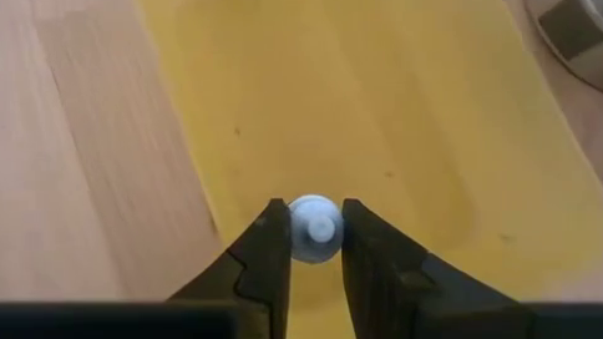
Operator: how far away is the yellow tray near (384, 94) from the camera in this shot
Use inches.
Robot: Somewhere near 8.1 in.
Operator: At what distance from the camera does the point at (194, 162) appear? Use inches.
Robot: Looks like 7.4 in.
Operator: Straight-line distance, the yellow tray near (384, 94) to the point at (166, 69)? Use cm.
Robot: Around 11.0 cm, point to point.
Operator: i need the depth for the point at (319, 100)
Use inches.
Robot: The point at (319, 100) sits about 7.9 in away.
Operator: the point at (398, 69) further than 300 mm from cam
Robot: no
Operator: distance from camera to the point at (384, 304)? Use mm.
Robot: Close to 78 mm.
